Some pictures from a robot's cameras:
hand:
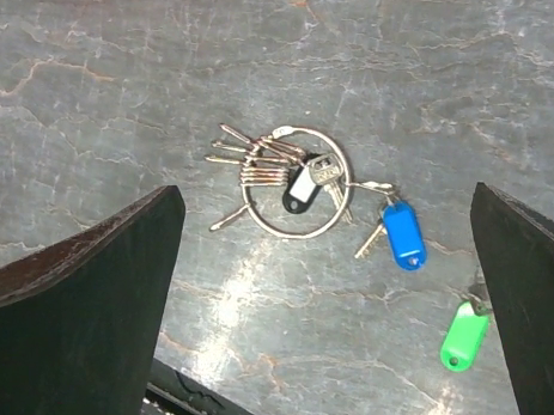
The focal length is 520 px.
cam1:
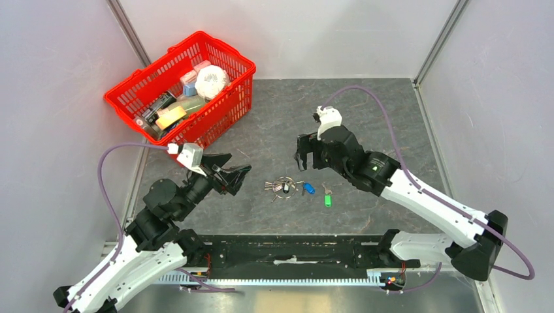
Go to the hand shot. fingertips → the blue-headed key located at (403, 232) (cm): 22.3
